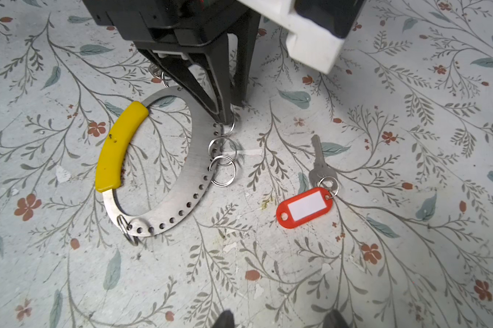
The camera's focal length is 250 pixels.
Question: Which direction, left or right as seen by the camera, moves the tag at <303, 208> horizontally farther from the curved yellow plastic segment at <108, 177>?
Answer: right

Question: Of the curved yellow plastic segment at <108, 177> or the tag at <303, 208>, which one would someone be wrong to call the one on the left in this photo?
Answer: the tag

